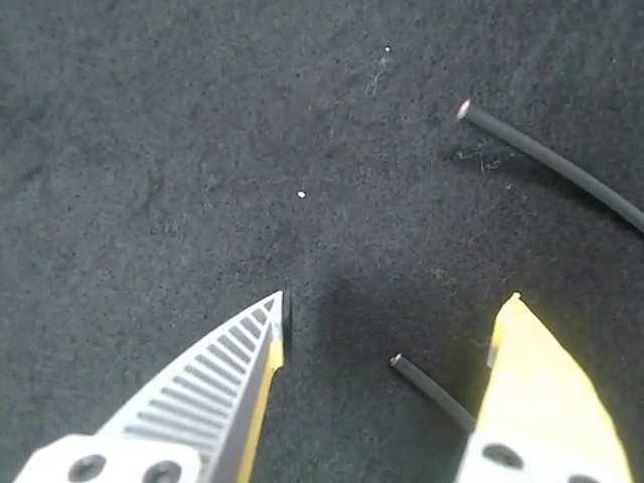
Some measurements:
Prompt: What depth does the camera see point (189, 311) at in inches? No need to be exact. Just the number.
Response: 6

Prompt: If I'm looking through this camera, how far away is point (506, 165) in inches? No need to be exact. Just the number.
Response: 6

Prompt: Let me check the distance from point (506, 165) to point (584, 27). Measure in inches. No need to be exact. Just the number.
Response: 2

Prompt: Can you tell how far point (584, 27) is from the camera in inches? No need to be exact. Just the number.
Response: 6

